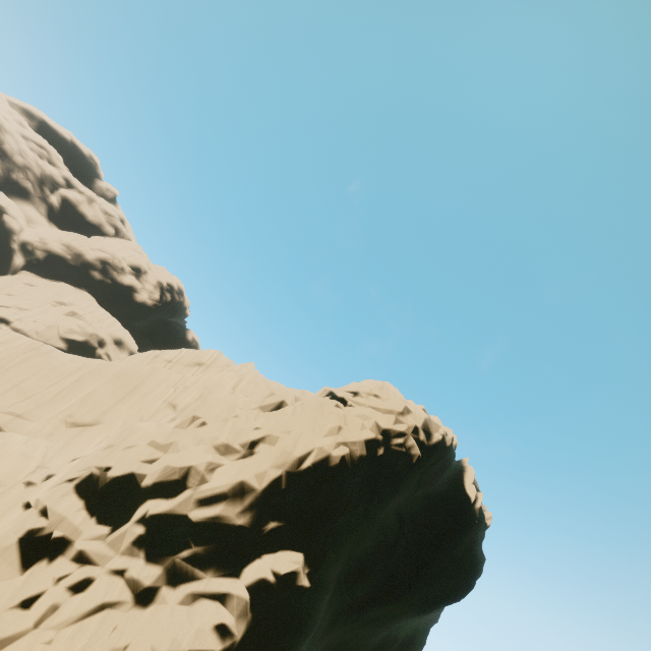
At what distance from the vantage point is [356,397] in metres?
19.2

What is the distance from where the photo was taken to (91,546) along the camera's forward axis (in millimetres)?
12266

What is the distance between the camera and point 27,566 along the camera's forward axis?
11.9m

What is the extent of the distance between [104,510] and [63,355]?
20314 mm

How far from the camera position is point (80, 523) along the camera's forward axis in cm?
1283

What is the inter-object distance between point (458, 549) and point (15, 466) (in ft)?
72.5

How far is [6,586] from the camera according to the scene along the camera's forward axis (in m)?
11.1

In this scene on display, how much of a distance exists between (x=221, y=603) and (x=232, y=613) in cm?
52

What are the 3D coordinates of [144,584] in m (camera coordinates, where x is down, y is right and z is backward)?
(9.14, -6.37, -11.49)

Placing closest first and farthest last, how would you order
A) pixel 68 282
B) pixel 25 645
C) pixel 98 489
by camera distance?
pixel 25 645 < pixel 98 489 < pixel 68 282

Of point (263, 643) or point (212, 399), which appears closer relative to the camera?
point (263, 643)

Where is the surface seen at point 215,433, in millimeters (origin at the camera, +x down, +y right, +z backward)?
(4940, -5033, -14844)

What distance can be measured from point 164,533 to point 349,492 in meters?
7.46

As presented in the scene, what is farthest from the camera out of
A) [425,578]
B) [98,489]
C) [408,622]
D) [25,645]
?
[408,622]

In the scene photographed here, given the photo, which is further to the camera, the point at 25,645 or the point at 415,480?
the point at 415,480

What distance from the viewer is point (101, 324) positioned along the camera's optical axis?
68188 mm

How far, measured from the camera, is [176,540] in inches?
491

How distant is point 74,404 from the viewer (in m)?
22.2

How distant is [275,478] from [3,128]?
362 feet

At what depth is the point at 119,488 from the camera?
13578 millimetres

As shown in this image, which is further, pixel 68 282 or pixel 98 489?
pixel 68 282

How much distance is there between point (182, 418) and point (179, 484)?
3.65m

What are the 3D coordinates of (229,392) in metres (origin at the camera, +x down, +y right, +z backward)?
(4.98, -7.18, -24.31)
